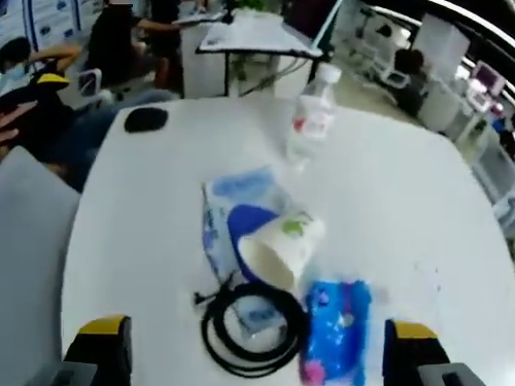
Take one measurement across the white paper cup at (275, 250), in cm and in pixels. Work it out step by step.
Actual size ≈ 8.1 cm
Edge pixels: (264, 281), (290, 211)
Size in pixels = sqrt((290 - 264)^2 + (281 - 211)^2) = 75 px
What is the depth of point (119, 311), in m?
0.214
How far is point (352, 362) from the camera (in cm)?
19.0
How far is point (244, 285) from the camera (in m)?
0.231
